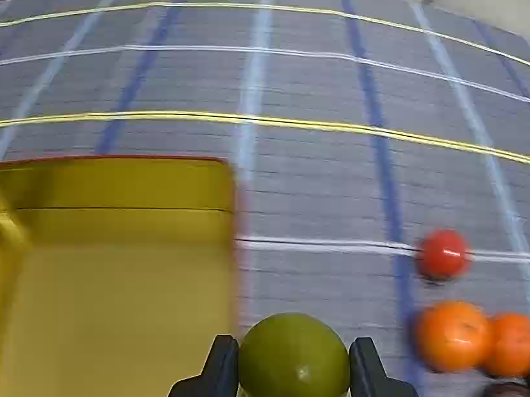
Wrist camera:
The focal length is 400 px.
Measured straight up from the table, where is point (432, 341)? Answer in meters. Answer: 0.022 m
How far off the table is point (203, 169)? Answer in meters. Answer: 0.042 m
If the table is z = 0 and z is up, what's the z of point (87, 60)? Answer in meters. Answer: 0.000 m
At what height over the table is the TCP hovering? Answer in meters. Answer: 0.072 m
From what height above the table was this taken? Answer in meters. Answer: 0.201 m
